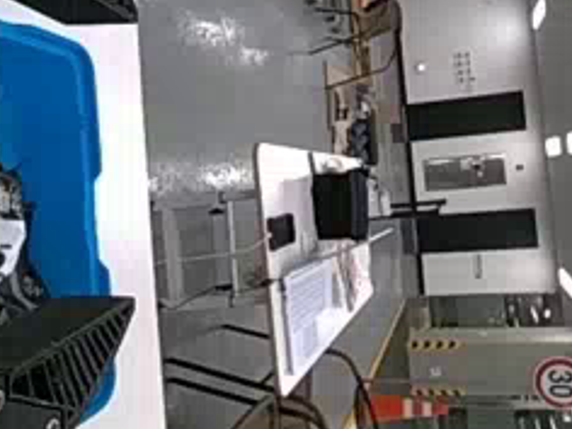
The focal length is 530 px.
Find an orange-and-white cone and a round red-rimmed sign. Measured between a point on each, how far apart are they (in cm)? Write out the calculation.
Orange-and-white cone: at (396, 410), depth ≈ 448.5 cm
Round red-rimmed sign: at (558, 374), depth ≈ 449.3 cm
Gap across the image ≈ 143.4 cm
Depth gap = 449.3 - 448.5 = 0.8 cm
Straight-line distance = √(gap across the image² + depth gap²) = √(143.4² + 0.8²) = 143.4 cm
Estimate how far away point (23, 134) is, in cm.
46.9
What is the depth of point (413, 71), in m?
7.461
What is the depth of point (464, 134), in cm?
742.4
